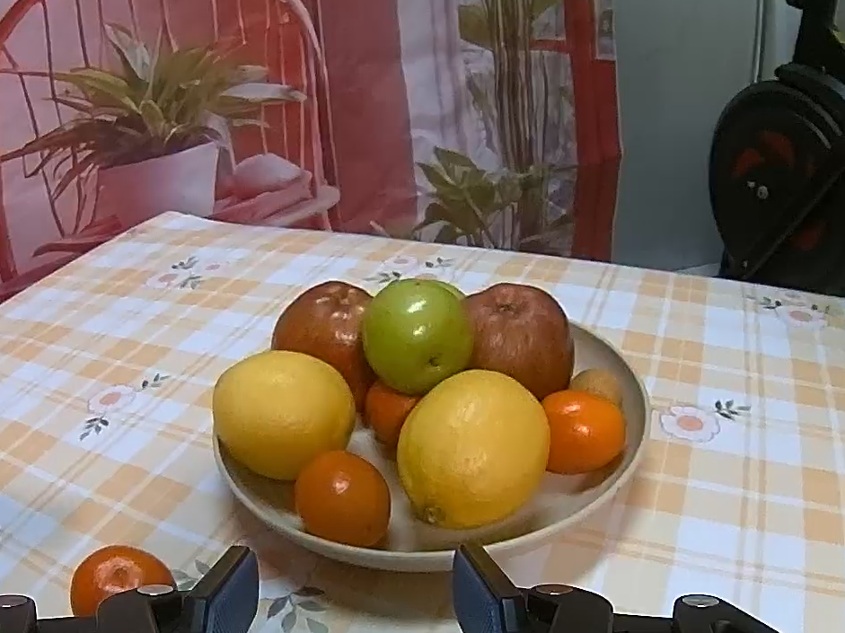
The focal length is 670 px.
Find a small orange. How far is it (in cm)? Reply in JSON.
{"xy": [588, 428], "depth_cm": 26.1}
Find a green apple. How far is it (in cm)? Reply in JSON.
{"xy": [418, 336], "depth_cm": 26.3}
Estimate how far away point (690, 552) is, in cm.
23.6
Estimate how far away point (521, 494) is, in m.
0.24
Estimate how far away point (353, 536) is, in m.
0.24
